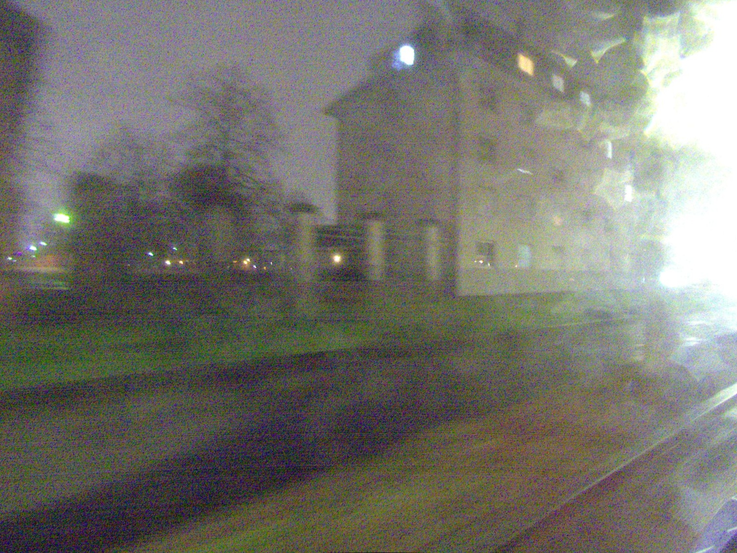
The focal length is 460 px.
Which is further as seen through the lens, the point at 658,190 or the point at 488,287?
the point at 488,287

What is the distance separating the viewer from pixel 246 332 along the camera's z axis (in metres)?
9.23

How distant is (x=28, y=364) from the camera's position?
6065mm

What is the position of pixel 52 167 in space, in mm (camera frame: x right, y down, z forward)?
(-19755, -6596, 29018)

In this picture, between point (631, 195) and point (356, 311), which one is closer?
point (356, 311)

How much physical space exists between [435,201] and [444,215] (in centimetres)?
98

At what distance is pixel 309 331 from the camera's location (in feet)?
32.3

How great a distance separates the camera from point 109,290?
42.4 ft

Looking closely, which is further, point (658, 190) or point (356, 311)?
point (356, 311)

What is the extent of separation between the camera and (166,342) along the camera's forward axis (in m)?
7.89

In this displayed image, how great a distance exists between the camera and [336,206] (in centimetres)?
3046

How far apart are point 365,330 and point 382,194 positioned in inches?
714

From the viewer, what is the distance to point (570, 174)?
96.4ft

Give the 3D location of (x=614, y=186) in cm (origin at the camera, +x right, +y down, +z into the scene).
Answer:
(1845, -647, 3375)

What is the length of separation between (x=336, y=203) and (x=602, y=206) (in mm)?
18872

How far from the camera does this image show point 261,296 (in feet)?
51.8

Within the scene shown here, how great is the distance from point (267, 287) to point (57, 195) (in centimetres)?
648

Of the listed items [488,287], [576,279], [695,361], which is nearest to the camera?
[695,361]

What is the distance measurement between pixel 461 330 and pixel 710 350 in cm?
461

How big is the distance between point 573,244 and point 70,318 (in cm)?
2781

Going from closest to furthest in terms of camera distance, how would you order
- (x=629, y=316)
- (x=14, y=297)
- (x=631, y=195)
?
(x=14, y=297) → (x=629, y=316) → (x=631, y=195)

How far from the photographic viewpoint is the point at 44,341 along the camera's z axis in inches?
310

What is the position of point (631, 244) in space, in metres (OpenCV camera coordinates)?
(20.76, -2.42, 35.53)
